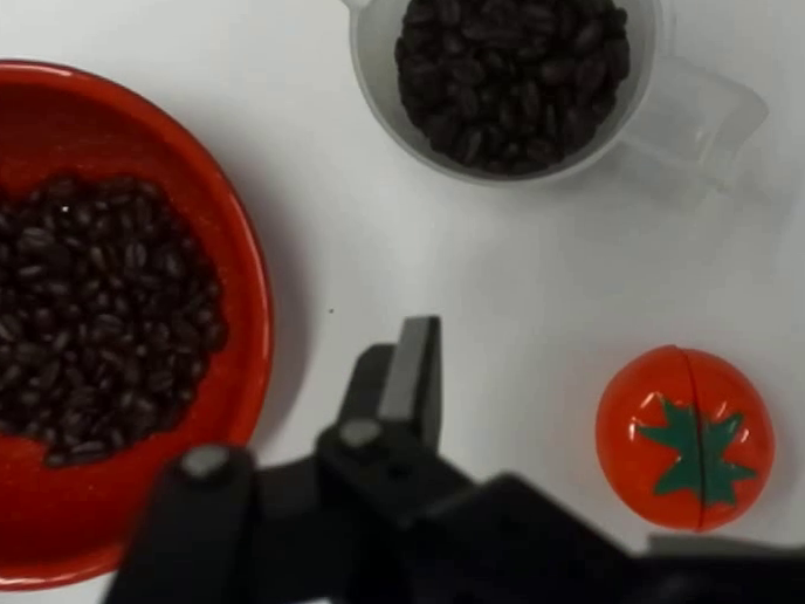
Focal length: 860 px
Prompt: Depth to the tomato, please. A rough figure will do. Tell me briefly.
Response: Roughly 0.27 m from the viewpoint.

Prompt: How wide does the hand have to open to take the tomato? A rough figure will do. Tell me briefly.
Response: Probably around 0.06 m.

